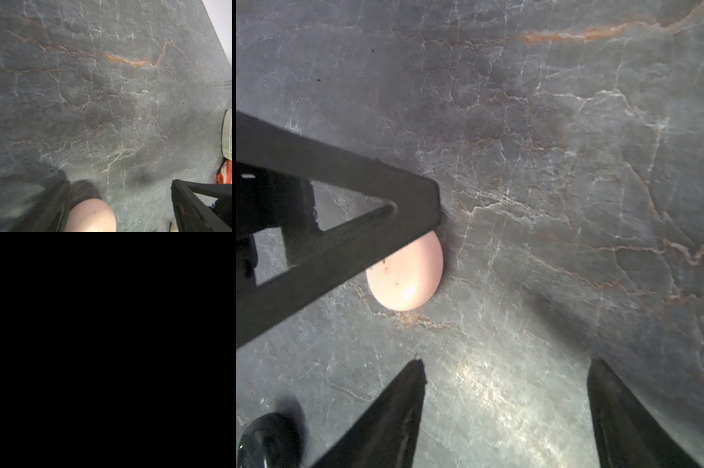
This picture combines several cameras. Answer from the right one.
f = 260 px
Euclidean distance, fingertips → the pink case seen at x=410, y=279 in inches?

about 2.7 in

